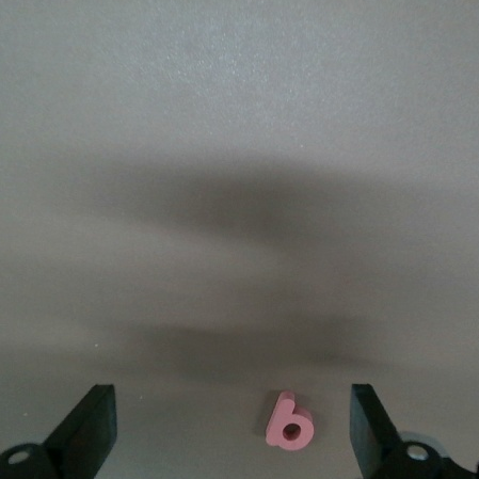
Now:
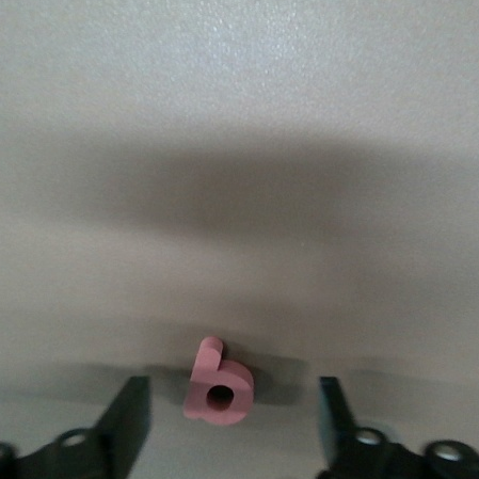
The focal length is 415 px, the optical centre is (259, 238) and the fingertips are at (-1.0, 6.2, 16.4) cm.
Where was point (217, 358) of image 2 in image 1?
[291, 406]
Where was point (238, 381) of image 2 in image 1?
[305, 420]
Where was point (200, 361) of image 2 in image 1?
[278, 407]
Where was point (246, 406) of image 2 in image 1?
[310, 436]
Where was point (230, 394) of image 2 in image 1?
[299, 429]
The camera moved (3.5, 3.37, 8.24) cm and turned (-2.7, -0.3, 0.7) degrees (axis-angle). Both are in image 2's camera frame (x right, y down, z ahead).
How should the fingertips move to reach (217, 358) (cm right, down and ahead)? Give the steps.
Match in image 1: (291, 406)
Lens distortion: small
With the camera's turn undone = (291, 406) rotated by (2.7, 0.3, -0.7) degrees = (295, 383)
Disparity in x = 295 - 217 = 78 px
Pixels from centre = 295 - 259 = 36 px
Depth = (focal length × move right - pixels from centre × move ahead) / disparity = (415 × 3.5 - 36 × 8.24) / 78 = (1452.5 - 296.64) / 78 = 1155.86 / 78 = 14.8 cm
Right of the camera = (x - centre x) × depth / focal length = (217 - 259) × 14.8 / 415 = -1.5 cm
Down from the camera = (y - centre y) × depth / focal length = (358 - 238) × 14.8 / 415 = 4.3 cm
Offset = (right, down, depth) - fingertips = (-1.5, 4.3, 14.8) - (-1.0, 6.2, 16.4) = (-0.5, -1.9, -1.6) cm
Would the fingertips close on that exact spot? no
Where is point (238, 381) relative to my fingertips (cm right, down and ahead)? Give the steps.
Match in image 1: (305, 420)
Lens distortion: small
With the camera's turn undone = (305, 420) rotated by (2.7, 0.3, -0.7) degrees = (308, 397)
Disparity in x = 308 - 238 = 70 px
Pixels from centre = 308 - 259 = 49 px
Depth = (focal length × move right - pixels from centre × move ahead) / disparity = (415 × 3.5 - 49 × 8.24) / 70 = (1452.5 - 403.76) / 70 = 1048.74 / 70 = 15.0 cm
Right of the camera = (x - centre x) × depth / focal length = (238 - 259) × 15.0 / 415 = -0.8 cm
Down from the camera = (y - centre y) × depth / focal length = (381 - 238) × 15.0 / 415 = 5.2 cm
Offset = (right, down, depth) - fingertips = (-0.8, 5.2, 15.0) - (-1.0, 6.2, 16.4) = (0.2, -1.0, -1.4) cm
Would the fingertips close on that exact spot? maybe
